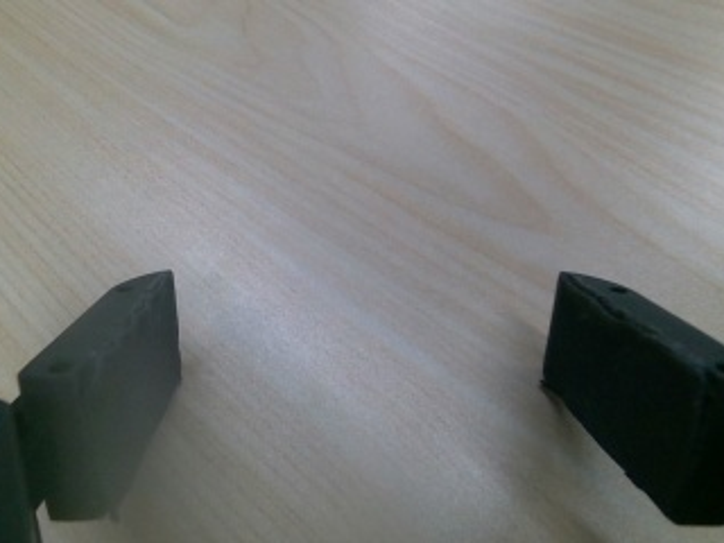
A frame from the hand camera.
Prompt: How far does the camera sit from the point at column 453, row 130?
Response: 139 mm from the camera.

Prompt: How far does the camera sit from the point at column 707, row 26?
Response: 170 mm from the camera.

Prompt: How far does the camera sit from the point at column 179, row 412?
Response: 96 mm from the camera.

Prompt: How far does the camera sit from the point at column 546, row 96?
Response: 149 mm from the camera.

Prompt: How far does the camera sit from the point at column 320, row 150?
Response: 132 mm from the camera.

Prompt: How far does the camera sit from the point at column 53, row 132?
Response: 130 mm from the camera.

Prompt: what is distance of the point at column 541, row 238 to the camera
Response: Around 124 mm.

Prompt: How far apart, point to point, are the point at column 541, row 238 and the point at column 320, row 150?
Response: About 61 mm.

